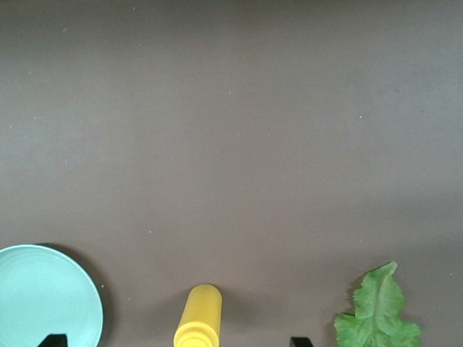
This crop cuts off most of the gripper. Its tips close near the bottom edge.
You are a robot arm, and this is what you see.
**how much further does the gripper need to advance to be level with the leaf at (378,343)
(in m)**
0.329 meters along the approach axis.

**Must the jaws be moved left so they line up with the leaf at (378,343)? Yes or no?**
No

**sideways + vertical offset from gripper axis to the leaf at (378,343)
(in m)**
Shift 0.248 meters to the right and 0.164 meters down.

